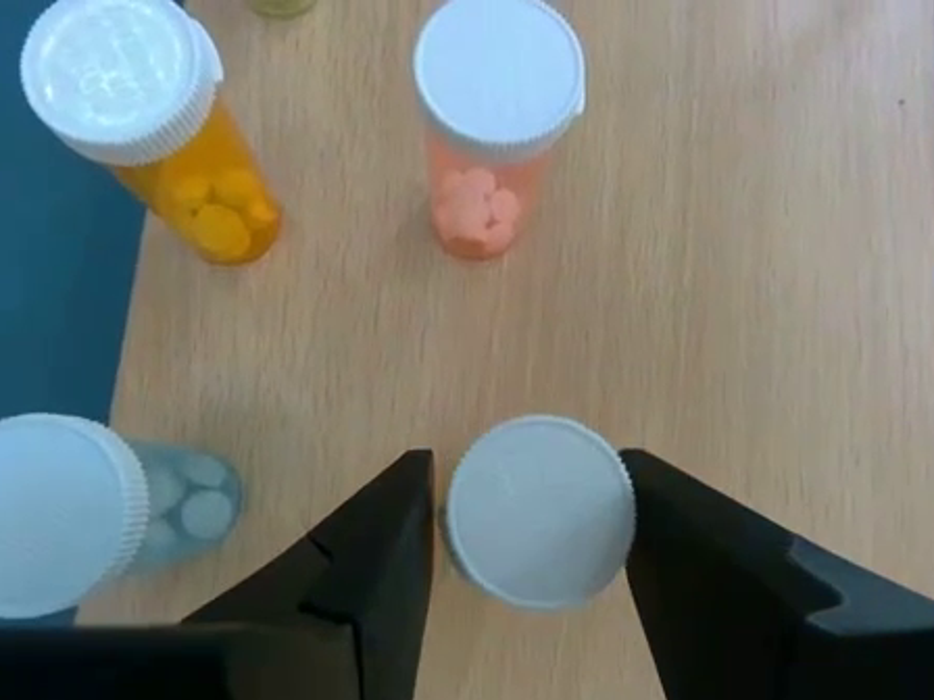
Trading the positions of the pink-red bottle near column 497, row 61 and the yellowish bottle near column 121, row 65, which of them, the pink-red bottle near column 497, row 61 or the yellowish bottle near column 121, row 65, moves to the right?
Answer: the yellowish bottle
A tool is carried from the pink-red bottle near column 497, row 61 straight over to the yellowish bottle near column 121, row 65. Does it head left or right in the picture?
Answer: left
